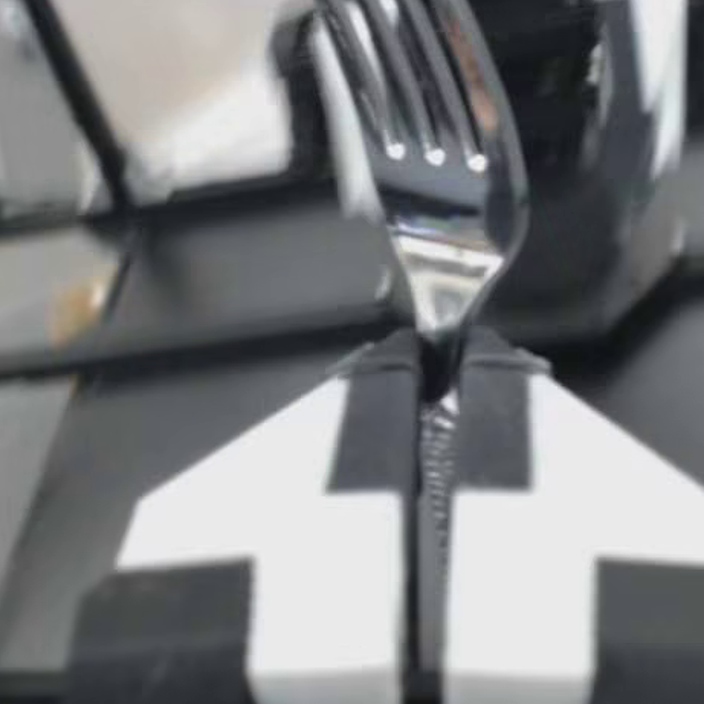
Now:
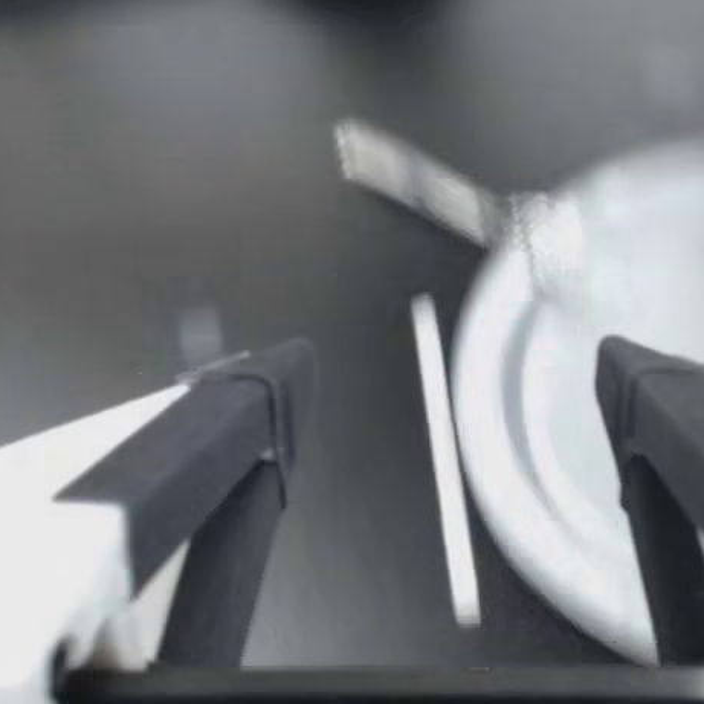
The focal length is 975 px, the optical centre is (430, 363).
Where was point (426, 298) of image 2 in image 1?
out of view
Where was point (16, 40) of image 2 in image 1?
[178, 404]
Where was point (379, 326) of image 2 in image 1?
out of view
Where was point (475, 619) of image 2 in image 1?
out of view
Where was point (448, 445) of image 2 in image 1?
out of view
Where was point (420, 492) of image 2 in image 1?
out of view
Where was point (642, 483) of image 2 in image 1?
on the gripper
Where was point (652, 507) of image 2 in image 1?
on the gripper
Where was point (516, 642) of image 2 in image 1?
out of view
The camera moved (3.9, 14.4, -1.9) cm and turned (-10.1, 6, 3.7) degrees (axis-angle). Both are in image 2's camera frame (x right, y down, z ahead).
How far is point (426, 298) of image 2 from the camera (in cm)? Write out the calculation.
Match in image 1: out of view, so can't triangulate
Depth by eye ≈ 46.8 cm
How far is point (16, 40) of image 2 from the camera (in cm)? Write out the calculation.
Match in image 1: (178, 404)
Lens distortion: small
Corrected for the turn = (178, 404) rotated by (10.1, -6, -3.7) degrees = (61, 250)
Shift in y = 250 − 40 = 210 px
Pixels from centre = 250 − 363 = -113 px
Depth = (focal length × move down − pixels from centre × move ahead) / shift = (975 × 14.4 − (-113) × (-1.9)) / 210 = (14040 − 214.7) / 210 = 13825.3 / 210 = 65.8 cm
